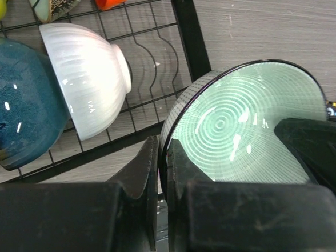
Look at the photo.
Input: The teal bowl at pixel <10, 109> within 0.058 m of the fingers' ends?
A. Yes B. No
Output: B
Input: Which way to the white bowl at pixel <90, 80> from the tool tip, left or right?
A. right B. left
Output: B
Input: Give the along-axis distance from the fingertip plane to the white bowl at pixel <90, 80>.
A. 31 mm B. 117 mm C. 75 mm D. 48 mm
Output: C
